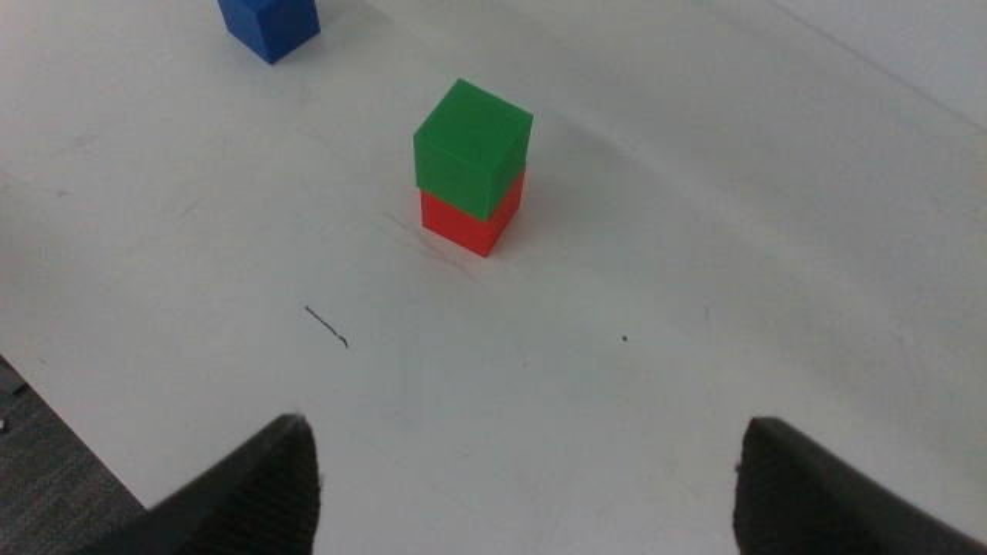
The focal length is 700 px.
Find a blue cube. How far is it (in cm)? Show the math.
Pixel: (272, 23)
Endpoints: (230, 32), (318, 32)
Size in the image = 318 - 230 = 88 px
Real size: about 6.5 cm
Distance from the camera = focal length * real size / size in the image = 700 * 6.5 / 88 = 51.7 cm
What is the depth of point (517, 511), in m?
0.39
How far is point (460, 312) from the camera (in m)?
0.45
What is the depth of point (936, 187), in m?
0.53
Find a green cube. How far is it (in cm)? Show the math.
Pixel: (474, 131)
Endpoints: (444, 199), (495, 97)
Size in the image = sqrt((495 - 444)^2 + (199 - 97)^2) = 114 px
Real size: about 6.7 cm
Distance from the camera = focal length * real size / size in the image = 700 * 6.7 / 114 = 41.1 cm
